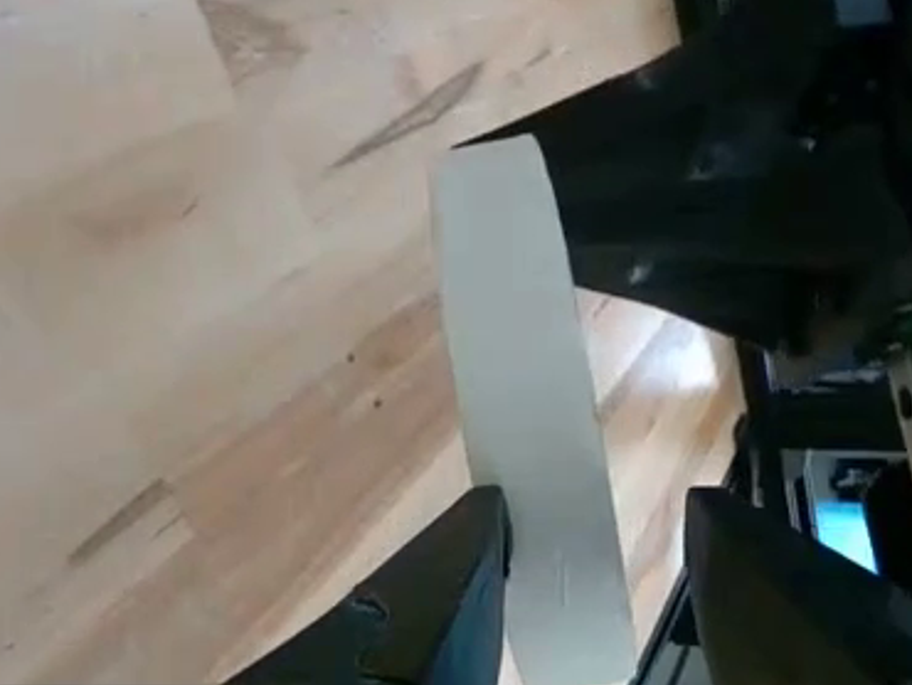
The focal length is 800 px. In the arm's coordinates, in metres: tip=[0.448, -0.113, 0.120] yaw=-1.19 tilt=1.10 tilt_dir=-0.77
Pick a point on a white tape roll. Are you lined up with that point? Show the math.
White tape roll: pixel (508, 306)
Where the gripper would land, going straight down: (593, 526)
Offset right in the picture ≈ -0.007 m
Offset up in the picture ≈ 0.031 m
Picture right, in the arm's axes = (cos(yaw), sin(yaw)) = (cos(-1.19), sin(-1.19)) = (0.372, -0.928)
Picture up, in the arm's axes = (-sin(yaw), cos(yaw)) = (0.928, 0.372)
Move = offset right · picture right + offset up · picture up = -0.007 · (0.372, -0.928) + 0.031 · (0.928, 0.372) = (0.026, 0.018) m
New position = tip + move = (0.448, -0.113) + (0.026, 0.018) = (0.474, -0.095) m
Distance to move = √(0.026² + 0.018²) = 0.032 m
Lined up (within 0.02 m)? 0.032 ≥ 0.02, so no
